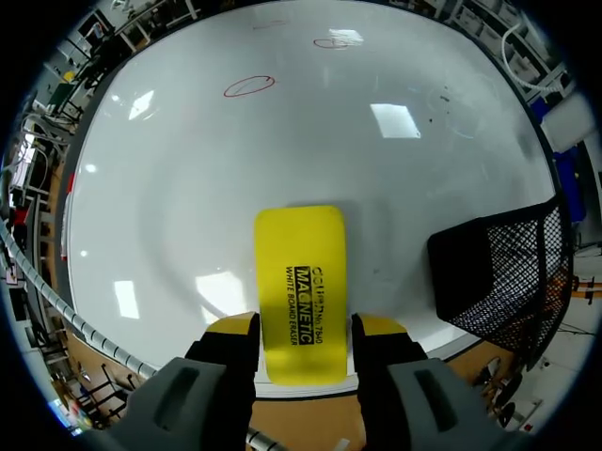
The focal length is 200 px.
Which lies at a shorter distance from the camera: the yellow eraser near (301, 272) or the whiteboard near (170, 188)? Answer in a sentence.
In this photo, of the yellow eraser near (301, 272) and the whiteboard near (170, 188), the one closer to the camera is the yellow eraser.

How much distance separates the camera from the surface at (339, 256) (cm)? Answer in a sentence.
The photo places the surface at (339, 256) at a depth of 10.4 cm.

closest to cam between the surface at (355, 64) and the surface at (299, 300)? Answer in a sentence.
Weighing the surface at (355, 64) against the surface at (299, 300) for camera distance, the nearer is the surface at (299, 300).

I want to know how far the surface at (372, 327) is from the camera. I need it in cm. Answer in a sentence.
Along the camera's viewing axis, the surface at (372, 327) is 8.2 cm out.

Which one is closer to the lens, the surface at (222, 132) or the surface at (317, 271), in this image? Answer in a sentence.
Of the surface at (222, 132) and the surface at (317, 271), nearest the camera position is the surface at (317, 271).

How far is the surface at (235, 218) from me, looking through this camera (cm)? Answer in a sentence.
From the viewpoint of this photo, the surface at (235, 218) is 13.4 cm away.

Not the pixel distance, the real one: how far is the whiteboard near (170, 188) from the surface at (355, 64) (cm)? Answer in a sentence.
A string stretched from the whiteboard near (170, 188) to the surface at (355, 64) would measure 21.7 cm.

